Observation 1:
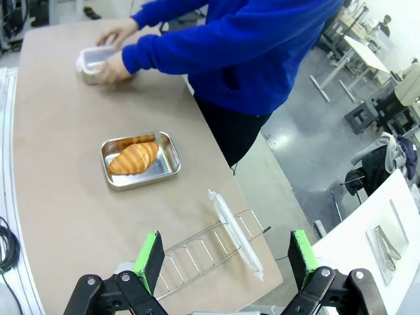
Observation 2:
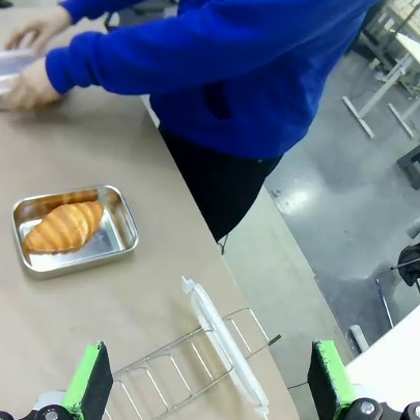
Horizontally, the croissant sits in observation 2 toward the left.
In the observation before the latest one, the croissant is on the left.
